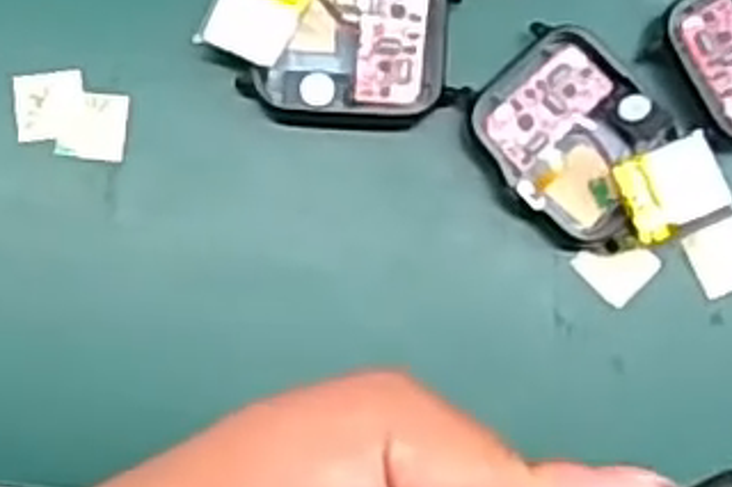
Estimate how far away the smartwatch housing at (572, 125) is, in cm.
29.7
